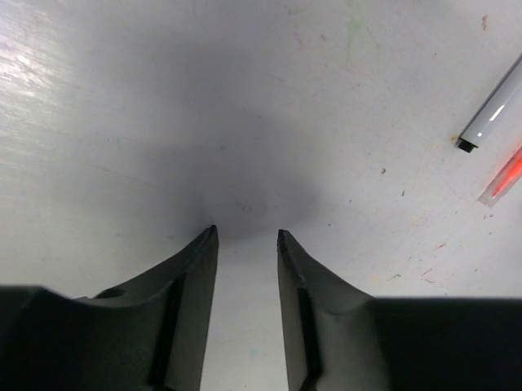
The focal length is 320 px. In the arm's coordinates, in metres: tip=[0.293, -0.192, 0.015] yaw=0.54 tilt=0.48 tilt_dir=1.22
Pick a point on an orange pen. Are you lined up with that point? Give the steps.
Orange pen: pixel (510, 174)
Going straight down, the gripper lands at: (242, 226)
Gap right in the picture ≈ 0.173 m
Gap up in the picture ≈ 0.000 m
Picture right, in the arm's axes = (cos(yaw), sin(yaw)) = (cos(0.54), sin(0.54)) = (0.858, 0.514)
Picture up, in the arm's axes = (-sin(yaw), cos(yaw)) = (-0.514, 0.858)
Move = gap right · picture right + gap up · picture up = 0.173 · (0.858, 0.514) + 0.000 · (-0.514, 0.858) = (0.148, 0.089) m
New position = tip + move = (0.293, -0.192) + (0.148, 0.089) = (0.441, -0.103) m
Distance to move = √(0.148² + 0.089²) = 0.173 m
Lined up (within 0.02 m)? 0.173 ≥ 0.02, so no
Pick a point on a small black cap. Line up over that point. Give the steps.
Small black cap: pixel (462, 144)
Going straight down, the gripper lands at: (242, 226)
Gap right in the picture ≈ 0.121 m
Gap up in the picture ≈ 0.027 m
Picture right, in the arm's axes = (cos(yaw), sin(yaw)) = (cos(0.54), sin(0.54)) = (0.858, 0.514)
Picture up, in the arm's axes = (-sin(yaw), cos(yaw)) = (-0.514, 0.858)
Move = gap right · picture right + gap up · picture up = 0.121 · (0.858, 0.514) + 0.027 · (-0.514, 0.858) = (0.090, 0.085) m
New position = tip + move = (0.293, -0.192) + (0.090, 0.085) = (0.383, -0.107) m
Distance to move = √(0.090² + 0.085²) = 0.124 m
Already lined up (within 0.02 m)? 0.124 ≥ 0.02, so no
